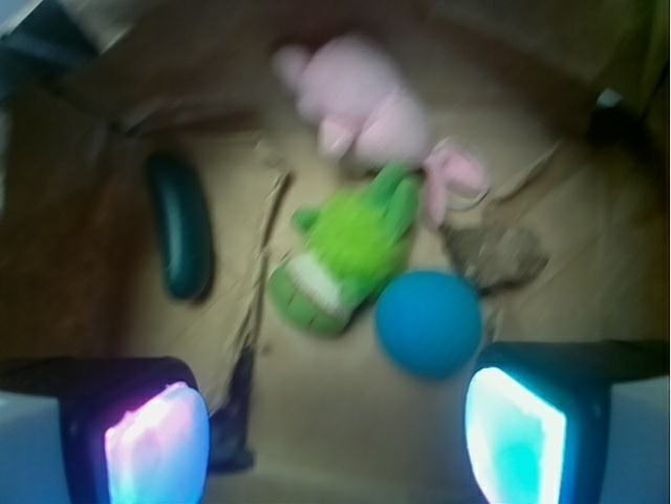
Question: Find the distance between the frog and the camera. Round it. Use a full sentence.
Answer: From the lens, the frog is about 5 inches away.

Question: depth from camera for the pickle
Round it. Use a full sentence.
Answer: The pickle lies at roughly 6 inches from the camera.

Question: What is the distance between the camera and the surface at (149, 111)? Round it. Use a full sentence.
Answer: The camera depth at the surface at (149, 111) is 7 inches.

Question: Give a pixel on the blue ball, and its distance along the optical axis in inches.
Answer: (428, 321), 5 inches

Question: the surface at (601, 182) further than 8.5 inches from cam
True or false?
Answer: False.

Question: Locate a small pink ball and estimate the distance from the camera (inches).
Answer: There isn't a small pink ball in this view.

